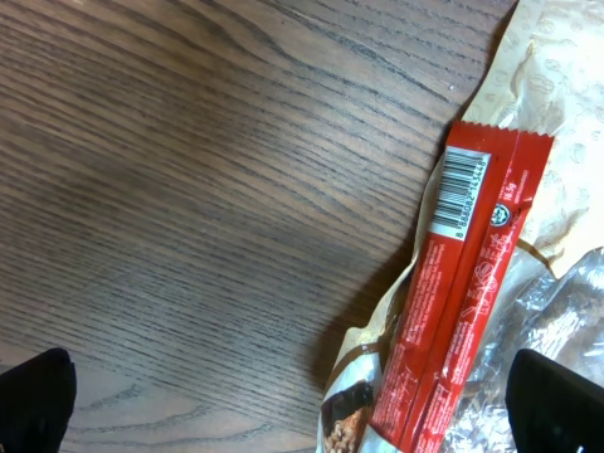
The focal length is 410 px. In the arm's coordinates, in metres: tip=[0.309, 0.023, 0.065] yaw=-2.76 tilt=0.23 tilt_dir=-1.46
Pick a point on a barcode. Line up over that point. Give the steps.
Barcode: at (464, 162)
Going straight down, the gripper lands at: (272, 267)
Error right in the image ≈ 0.069 m
Error up in the image ≈ 0.043 m
Image right, in the arm's axes = (cos(yaw), sin(yaw)) = (cos(-2.76), sin(-2.76)) = (-0.928, -0.372)
Image up, in the arm's axes = (-sin(yaw), cos(yaw)) = (0.372, -0.928)
Move = error right * image right + error up * image up = 0.069 * (-0.928, -0.372) + 0.043 * (0.372, -0.928) = (-0.048, -0.066) m
Goal = tip + move = (0.309, 0.023) + (-0.048, -0.066) = (0.261, -0.043) m
Distance to move = sqrt((-0.048)^2 + (-0.066)^2) = 0.082 m
Already lined up (within 0.02 m)? 0.082 >= 0.02, so no
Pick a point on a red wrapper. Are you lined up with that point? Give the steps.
Red wrapper: at (495, 159)
Going straight down, the gripper lands at: (272, 267)
Error right in the image ≈ 0.077 m
Error up in the image ≈ 0.045 m
Image right, in the arm's axes = (cos(yaw), sin(yaw)) = (cos(-2.76), sin(-2.76)) = (-0.928, -0.372)
Image up, in the arm's axes = (-sin(yaw), cos(yaw)) = (0.372, -0.928)
Move = error right * image right + error up * image up = 0.077 * (-0.928, -0.372) + 0.045 * (0.372, -0.928) = (-0.055, -0.070) m
Goal = tip + move = (0.309, 0.023) + (-0.055, -0.070) = (0.254, -0.047) m
Distance to move = sqrt((-0.055)^2 + (-0.070)^2) = 0.089 m
Lined up (within 0.02 m)? 0.089 >= 0.02, so no
